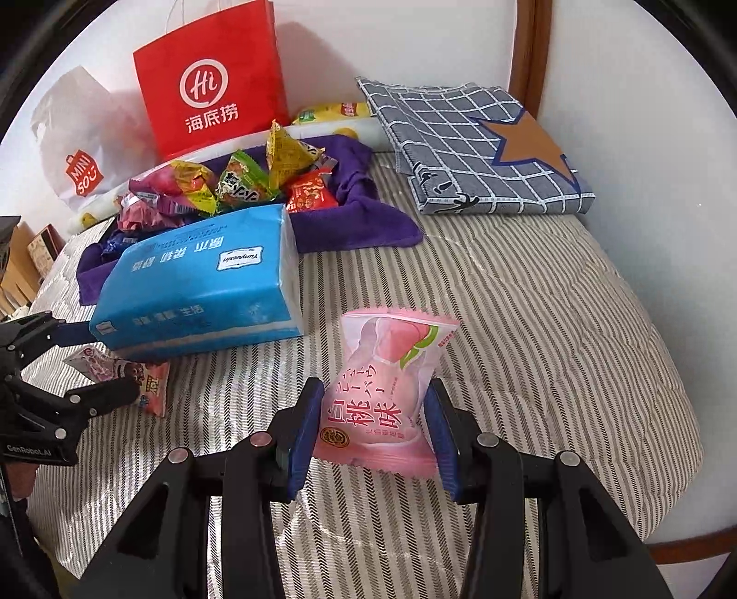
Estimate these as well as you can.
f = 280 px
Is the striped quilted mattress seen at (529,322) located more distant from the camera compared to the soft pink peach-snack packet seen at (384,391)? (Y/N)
Y

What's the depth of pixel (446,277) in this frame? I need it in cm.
~21.6 centimetres

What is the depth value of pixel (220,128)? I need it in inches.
~12.9 inches

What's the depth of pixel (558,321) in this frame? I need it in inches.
~7.5 inches

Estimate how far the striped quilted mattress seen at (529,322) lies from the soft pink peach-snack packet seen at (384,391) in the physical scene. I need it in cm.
~14.7 centimetres

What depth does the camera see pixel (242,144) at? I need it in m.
~0.318 metres

